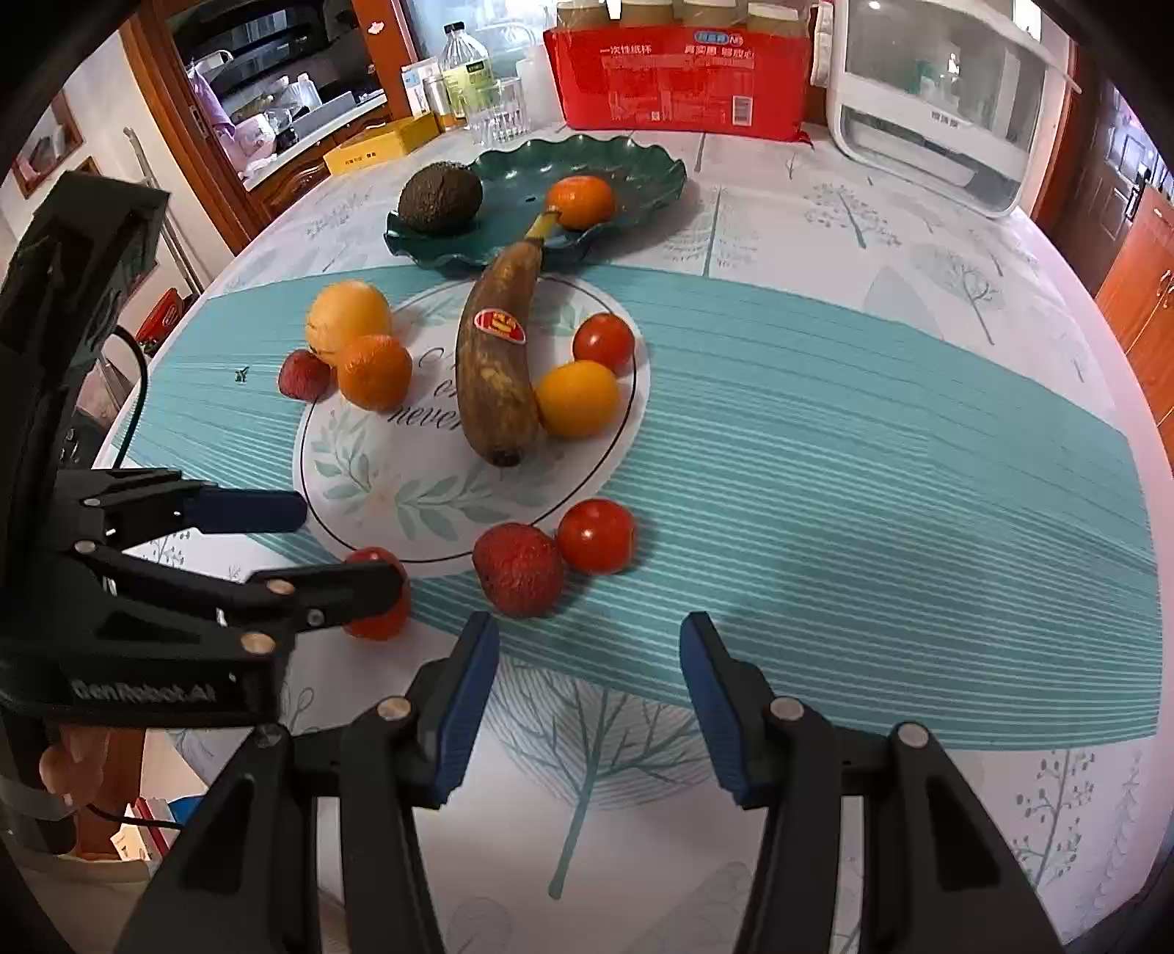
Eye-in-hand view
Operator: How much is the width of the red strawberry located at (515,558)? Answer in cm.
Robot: about 2.8 centimetres
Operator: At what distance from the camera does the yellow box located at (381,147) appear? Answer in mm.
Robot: about 460 millimetres
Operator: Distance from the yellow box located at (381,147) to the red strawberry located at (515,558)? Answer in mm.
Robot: about 704 millimetres
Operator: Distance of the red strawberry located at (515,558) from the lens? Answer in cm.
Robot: about 14.2 centimetres
